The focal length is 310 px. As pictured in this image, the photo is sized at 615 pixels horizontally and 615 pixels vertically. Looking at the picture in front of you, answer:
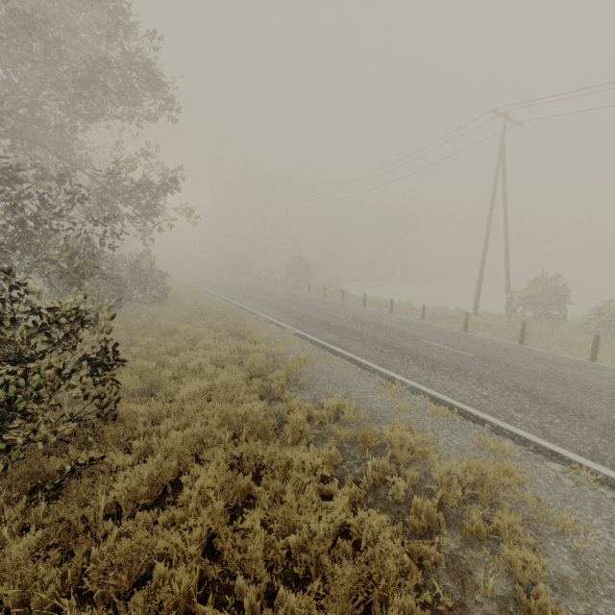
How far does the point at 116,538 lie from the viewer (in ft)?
13.1

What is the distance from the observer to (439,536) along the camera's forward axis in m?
4.03

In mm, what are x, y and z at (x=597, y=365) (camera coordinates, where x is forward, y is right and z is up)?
(10398, 9797, -1966)

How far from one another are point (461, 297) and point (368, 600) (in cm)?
3500

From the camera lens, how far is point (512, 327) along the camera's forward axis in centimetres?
1653

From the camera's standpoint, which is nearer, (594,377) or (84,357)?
(84,357)

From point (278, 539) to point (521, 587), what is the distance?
8.89 feet

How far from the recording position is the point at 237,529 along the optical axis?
4234 mm

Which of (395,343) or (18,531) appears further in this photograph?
(395,343)

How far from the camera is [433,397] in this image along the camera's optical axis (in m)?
7.80

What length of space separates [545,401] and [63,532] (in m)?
9.50

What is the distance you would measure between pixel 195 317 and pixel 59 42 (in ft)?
34.9

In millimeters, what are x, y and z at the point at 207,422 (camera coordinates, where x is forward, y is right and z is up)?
(6547, -2138, -2445)

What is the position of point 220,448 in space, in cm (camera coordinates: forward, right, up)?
(543, -154, -249)

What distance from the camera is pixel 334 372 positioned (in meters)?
9.60

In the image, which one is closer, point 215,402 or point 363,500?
point 363,500

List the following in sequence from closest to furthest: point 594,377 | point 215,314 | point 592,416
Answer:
point 592,416 → point 594,377 → point 215,314

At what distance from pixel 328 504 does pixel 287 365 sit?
492 centimetres

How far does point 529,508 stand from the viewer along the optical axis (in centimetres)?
450

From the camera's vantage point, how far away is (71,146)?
11742 millimetres

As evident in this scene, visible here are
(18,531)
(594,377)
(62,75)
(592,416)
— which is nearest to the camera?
(18,531)
